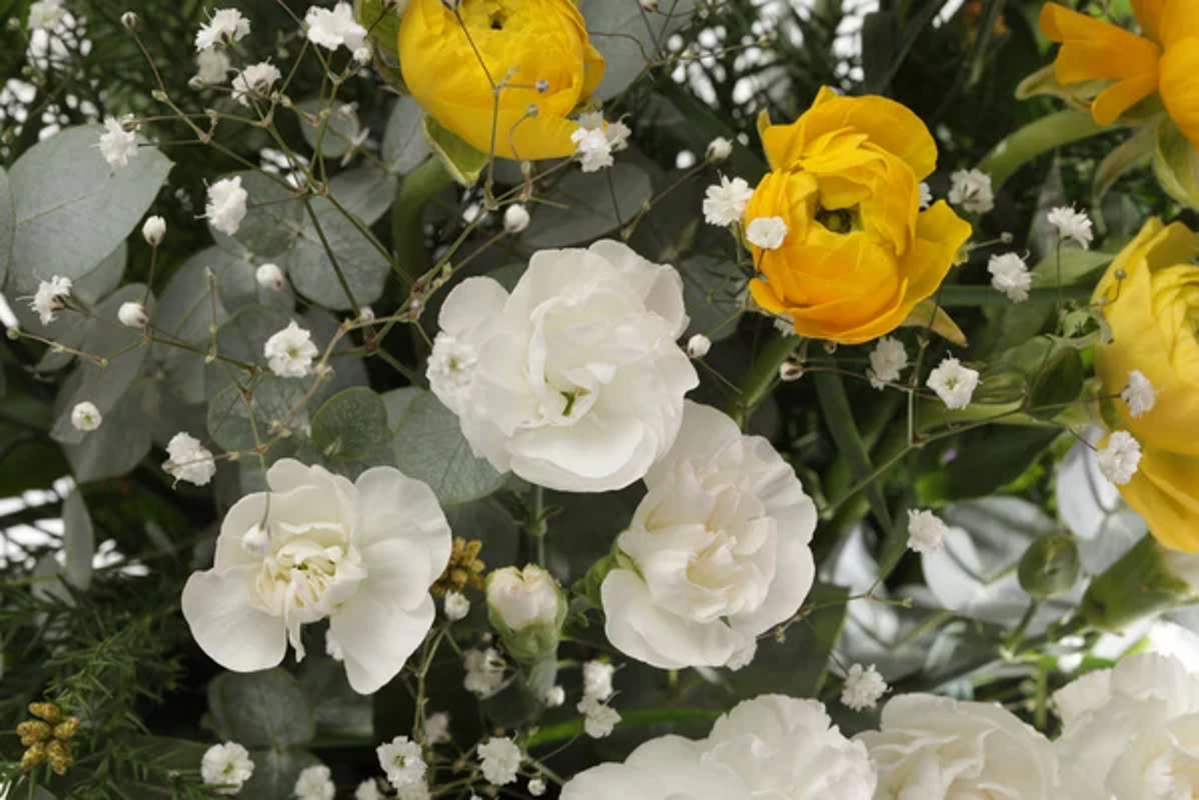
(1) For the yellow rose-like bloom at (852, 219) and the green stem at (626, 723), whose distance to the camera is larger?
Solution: The green stem.
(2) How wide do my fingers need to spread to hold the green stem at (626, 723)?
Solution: Approx. 0.3 cm.
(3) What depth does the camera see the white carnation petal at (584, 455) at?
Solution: Approx. 40.5 cm.
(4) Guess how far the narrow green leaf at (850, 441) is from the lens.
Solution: Approx. 50.1 cm.
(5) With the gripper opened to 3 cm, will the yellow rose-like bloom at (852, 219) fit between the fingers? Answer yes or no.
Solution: No.
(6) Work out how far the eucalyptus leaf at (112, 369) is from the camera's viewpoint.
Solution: Approx. 48.4 cm.
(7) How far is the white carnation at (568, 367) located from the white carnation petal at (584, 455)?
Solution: Approx. 2.0 cm.
